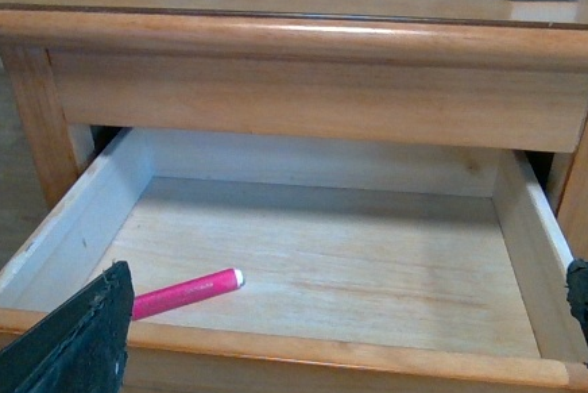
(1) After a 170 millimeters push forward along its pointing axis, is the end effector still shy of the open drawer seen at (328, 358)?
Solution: No
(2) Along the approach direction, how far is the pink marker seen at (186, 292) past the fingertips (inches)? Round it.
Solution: 8 inches
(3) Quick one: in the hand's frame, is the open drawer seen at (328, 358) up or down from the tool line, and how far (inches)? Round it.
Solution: 5 inches down
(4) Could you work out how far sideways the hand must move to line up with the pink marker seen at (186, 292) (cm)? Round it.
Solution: 9 centimeters left
